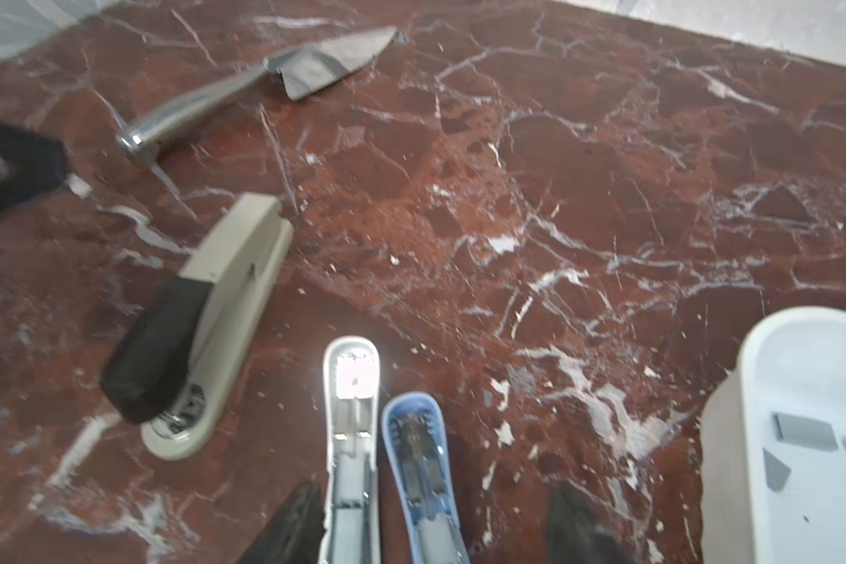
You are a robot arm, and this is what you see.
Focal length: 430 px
### right or left: where does the white tray at x=727, y=433 have to go to get to the blue small stapler at x=413, y=427?
Left

### On which side of the gripper's jaws does the white small stapler at x=352, y=400 appear in the photo, left or right?
Left

